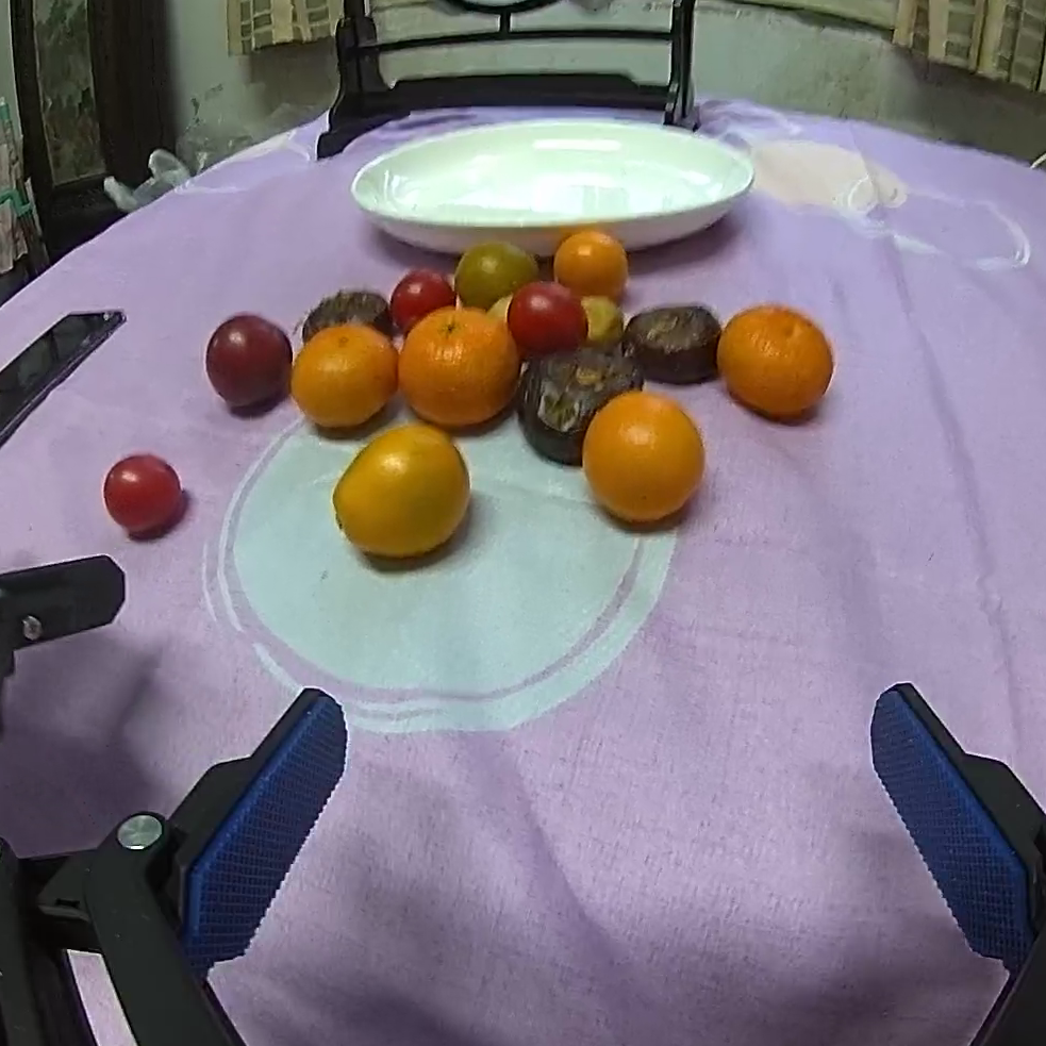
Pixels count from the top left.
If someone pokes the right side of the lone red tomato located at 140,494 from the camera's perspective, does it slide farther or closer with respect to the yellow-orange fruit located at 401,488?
farther
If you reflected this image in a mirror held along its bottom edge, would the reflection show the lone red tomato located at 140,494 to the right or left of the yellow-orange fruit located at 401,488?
left
